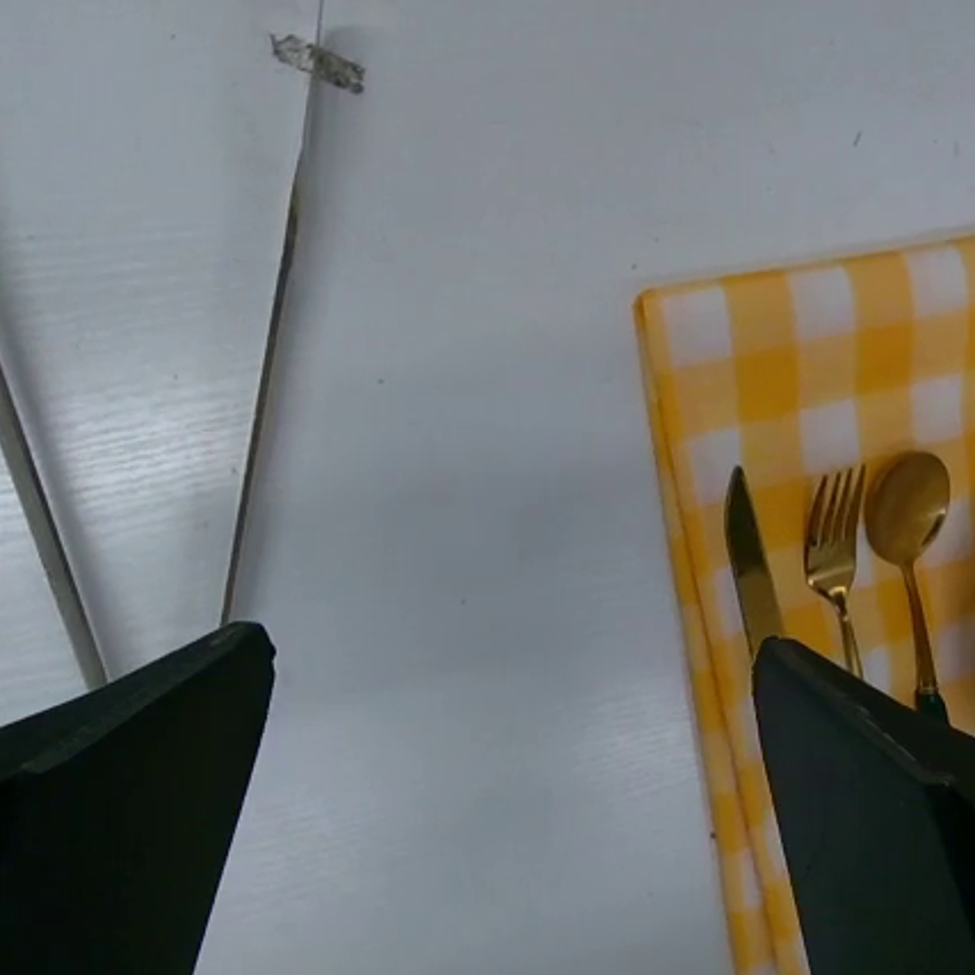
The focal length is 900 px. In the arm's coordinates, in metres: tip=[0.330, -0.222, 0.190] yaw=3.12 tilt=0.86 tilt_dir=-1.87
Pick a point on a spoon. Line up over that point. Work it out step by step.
Spoon: at (912, 494)
Spot straight below the gripper: (381, 563)
Error right in the picture ~ 0.206 m
Error up in the picture ~ 0.025 m
Picture right, in the arm's axes = (cos(yaw), sin(yaw)) = (cos(3.12), sin(3.12)) = (-1.000, 0.022)
Picture up, in the arm's axes = (-sin(yaw), cos(yaw)) = (-0.022, -1.000)
Move = error right * picture right + error up * picture up = 0.206 * (-1.000, 0.022) + 0.025 * (-0.022, -1.000) = (-0.207, -0.020) m
New position = tip + move = (0.330, -0.222) + (-0.207, -0.020) = (0.123, -0.242) m
Length of the move = sqrt((-0.207)**2 + (-0.020)**2) = 0.208 m
Lined up before the move (within 0.02 m)? 0.208 >= 0.02, so no
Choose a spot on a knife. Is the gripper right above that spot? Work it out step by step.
Knife: at (743, 540)
Spot straight below the gripper: (381, 563)
Error right in the picture ~ 0.136 m
Error up in the picture ~ 0.008 m
Picture right, in the arm's axes = (cos(yaw), sin(yaw)) = (cos(3.12), sin(3.12)) = (-1.000, 0.022)
Picture up, in the arm's axes = (-sin(yaw), cos(yaw)) = (-0.022, -1.000)
Move = error right * picture right + error up * picture up = 0.136 * (-1.000, 0.022) + 0.008 * (-0.022, -1.000) = (-0.136, -0.005) m
New position = tip + move = (0.330, -0.222) + (-0.136, -0.005) = (0.194, -0.227) m
Length of the move = sqrt((-0.136)**2 + (-0.005)**2) = 0.136 m
Lined up (within 0.02 m)? 0.136 >= 0.02, so no
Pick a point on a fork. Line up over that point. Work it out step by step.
Fork: at (830, 551)
Spot straight below the gripper: (381, 563)
Error right in the picture ~ 0.175 m
Error up in the picture ~ 0.003 m
Picture right, in the arm's axes = (cos(yaw), sin(yaw)) = (cos(3.12), sin(3.12)) = (-1.000, 0.022)
Picture up, in the arm's axes = (-sin(yaw), cos(yaw)) = (-0.022, -1.000)
Move = error right * picture right + error up * picture up = 0.175 * (-1.000, 0.022) + 0.003 * (-0.022, -1.000) = (-0.175, 0.001) m
New position = tip + move = (0.330, -0.222) + (-0.175, 0.001) = (0.155, -0.221) m
Length of the move = sqrt((-0.175)**2 + 0.001**2) = 0.175 m
Lined up before the move (within 0.02 m)? 0.175 >= 0.02, so no
